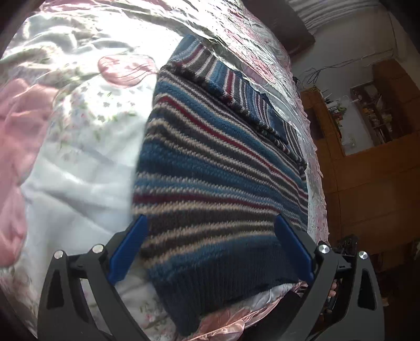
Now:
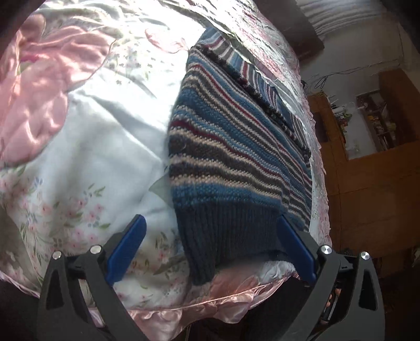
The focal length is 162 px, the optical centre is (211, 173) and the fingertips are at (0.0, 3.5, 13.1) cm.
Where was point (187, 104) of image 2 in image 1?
[148, 169]
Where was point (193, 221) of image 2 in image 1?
[172, 292]
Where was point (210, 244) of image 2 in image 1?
[192, 303]
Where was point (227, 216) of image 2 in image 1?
[209, 272]
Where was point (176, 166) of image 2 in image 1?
[144, 250]
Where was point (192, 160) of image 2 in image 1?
[162, 236]
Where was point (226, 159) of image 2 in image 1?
[205, 215]
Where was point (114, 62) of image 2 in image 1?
[57, 128]
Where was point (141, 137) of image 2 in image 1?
[103, 222]
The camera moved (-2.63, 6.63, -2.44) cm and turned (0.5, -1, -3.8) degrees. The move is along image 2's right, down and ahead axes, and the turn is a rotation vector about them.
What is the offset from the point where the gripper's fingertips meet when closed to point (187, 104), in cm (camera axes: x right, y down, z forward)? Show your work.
Same point in image 1: (148, 169)
Lens distortion: too large to triangulate
Depth by eye ≈ 16.1 cm
Right of the camera ≈ -2.6 cm
Down from the camera ≈ -7.3 cm
From the fingertips = (right, down, depth) - fingertips = (-2.6, -7.3, 16.1) - (0.0, 3.5, 13.1) = (-2.6, -10.8, 3.0) cm
Between the fingers? no
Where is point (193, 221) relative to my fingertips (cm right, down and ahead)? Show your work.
Same point in image 1: (172, 292)
Lens distortion: too large to triangulate
Depth by eye ≈ 14.3 cm
Right of the camera ≈ -1.6 cm
Down from the camera ≈ 4.5 cm
From the fingertips = (right, down, depth) - fingertips = (-1.6, 4.5, 14.3) - (0.0, 3.5, 13.1) = (-1.6, 1.0, 1.2) cm
Between the fingers? maybe
